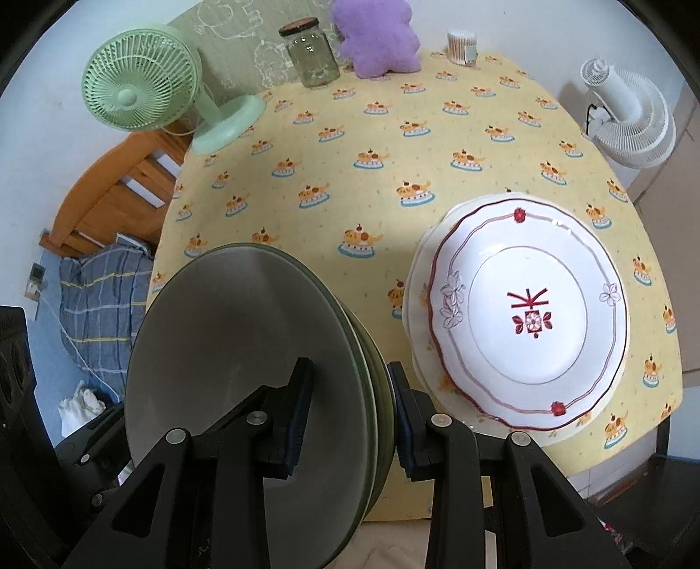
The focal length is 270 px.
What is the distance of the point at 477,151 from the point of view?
0.262 meters

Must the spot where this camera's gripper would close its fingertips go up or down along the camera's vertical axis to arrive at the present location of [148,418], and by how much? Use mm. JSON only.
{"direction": "down", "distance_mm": 24}

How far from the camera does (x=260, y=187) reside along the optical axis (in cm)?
32.6

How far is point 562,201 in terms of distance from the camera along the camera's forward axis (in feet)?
0.713

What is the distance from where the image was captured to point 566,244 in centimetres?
17.0

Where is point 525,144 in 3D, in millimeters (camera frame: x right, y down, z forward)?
(229, -202, 249)

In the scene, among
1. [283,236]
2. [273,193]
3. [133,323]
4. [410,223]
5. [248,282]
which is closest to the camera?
[248,282]

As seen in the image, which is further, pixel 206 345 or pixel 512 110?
pixel 512 110

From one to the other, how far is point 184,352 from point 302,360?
0.218 feet

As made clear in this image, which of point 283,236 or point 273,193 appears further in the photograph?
point 273,193

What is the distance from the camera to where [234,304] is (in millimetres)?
112

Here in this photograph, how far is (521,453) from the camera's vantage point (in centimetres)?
5.6

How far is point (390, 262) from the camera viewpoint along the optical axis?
0.248 meters

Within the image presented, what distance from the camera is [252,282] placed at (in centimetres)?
10.1

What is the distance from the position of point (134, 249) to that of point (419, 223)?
986 millimetres

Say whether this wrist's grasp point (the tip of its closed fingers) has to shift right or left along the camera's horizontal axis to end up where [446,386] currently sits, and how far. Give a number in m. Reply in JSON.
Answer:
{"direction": "right", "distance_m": 0.065}

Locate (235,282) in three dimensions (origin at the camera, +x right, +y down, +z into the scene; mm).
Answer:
(-46, -7, 104)

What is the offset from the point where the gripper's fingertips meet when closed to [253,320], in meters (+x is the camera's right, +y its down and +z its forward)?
(-0.043, -0.028, -0.015)

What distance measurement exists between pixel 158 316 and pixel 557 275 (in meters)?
0.280

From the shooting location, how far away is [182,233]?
0.344m

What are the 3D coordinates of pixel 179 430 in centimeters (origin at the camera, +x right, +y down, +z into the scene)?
(-5.2, 4.0, 6.5)

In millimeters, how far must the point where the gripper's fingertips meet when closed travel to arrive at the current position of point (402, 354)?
102

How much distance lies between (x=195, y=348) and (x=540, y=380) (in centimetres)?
23.0

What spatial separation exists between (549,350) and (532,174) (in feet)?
0.678

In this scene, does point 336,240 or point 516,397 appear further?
point 336,240

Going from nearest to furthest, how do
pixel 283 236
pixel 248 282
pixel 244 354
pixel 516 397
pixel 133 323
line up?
pixel 248 282
pixel 244 354
pixel 516 397
pixel 283 236
pixel 133 323

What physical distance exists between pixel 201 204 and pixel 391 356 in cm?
34.8
